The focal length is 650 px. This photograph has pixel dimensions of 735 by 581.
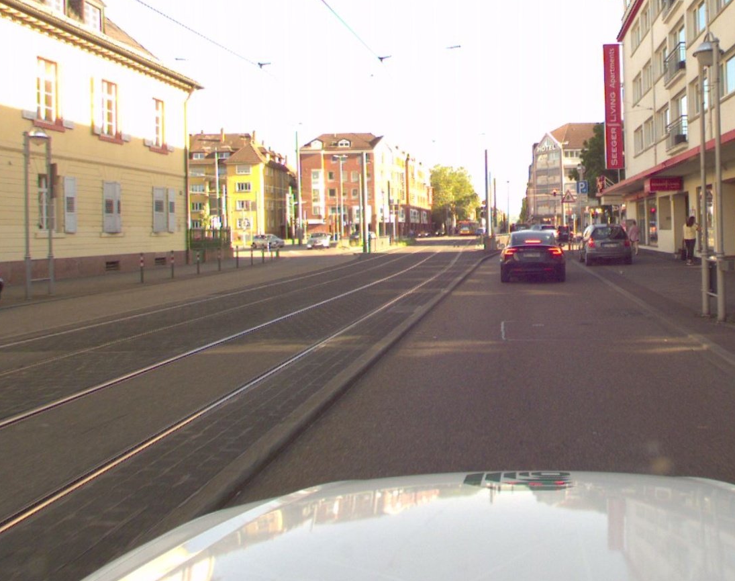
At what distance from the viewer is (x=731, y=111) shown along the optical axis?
1758 centimetres

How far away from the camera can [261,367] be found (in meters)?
7.48

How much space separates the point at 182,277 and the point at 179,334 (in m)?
16.7

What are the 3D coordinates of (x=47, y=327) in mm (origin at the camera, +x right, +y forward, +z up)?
(-5194, 12661, -542)

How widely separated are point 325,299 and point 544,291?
5.05m

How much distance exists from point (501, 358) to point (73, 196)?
75.0ft

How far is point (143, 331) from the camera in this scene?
11105mm

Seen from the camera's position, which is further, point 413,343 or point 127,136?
point 127,136

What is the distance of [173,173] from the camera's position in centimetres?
3318

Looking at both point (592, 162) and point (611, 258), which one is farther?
point (592, 162)

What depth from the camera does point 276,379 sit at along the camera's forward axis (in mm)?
6827

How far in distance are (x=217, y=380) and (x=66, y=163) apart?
22096 mm

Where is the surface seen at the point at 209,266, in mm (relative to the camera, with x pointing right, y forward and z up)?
(-7055, 33465, 1283)

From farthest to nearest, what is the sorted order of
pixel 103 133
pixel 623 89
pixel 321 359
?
pixel 623 89, pixel 103 133, pixel 321 359

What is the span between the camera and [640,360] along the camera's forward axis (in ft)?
22.9

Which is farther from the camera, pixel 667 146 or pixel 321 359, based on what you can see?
pixel 667 146

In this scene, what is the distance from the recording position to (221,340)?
9602mm

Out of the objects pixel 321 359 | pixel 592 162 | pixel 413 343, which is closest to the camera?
pixel 321 359

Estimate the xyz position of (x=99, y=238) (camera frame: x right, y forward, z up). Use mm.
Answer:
(-9964, 28189, 2134)

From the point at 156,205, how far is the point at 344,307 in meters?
21.3

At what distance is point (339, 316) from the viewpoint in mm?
11535

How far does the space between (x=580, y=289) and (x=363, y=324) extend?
283 inches

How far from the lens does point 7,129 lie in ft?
77.4
